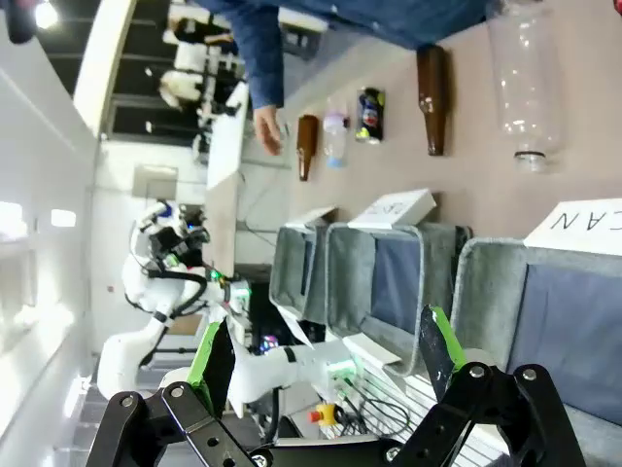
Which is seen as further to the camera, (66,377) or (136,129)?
(136,129)

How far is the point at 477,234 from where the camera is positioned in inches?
18.92

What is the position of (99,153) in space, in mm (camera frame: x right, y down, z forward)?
(-3650, -1490, 5217)

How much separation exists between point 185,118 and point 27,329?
4.291 metres

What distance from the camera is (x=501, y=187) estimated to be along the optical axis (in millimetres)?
443

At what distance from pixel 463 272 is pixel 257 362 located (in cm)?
64.7

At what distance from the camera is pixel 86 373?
4.407m

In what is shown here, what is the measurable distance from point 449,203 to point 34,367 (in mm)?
3659

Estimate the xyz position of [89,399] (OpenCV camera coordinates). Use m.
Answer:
(-3.008, 2.164, 3.790)

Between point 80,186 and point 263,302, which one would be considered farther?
point 80,186

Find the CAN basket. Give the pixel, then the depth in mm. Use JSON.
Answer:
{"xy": [486, 291], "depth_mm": 411}

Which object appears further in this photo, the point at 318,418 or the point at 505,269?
the point at 318,418

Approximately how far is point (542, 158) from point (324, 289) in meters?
0.518

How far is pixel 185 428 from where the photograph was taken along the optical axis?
0.273 feet

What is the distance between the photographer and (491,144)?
456mm

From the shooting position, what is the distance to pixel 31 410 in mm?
2175

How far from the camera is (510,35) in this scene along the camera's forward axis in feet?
1.314

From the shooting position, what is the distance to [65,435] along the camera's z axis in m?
2.805
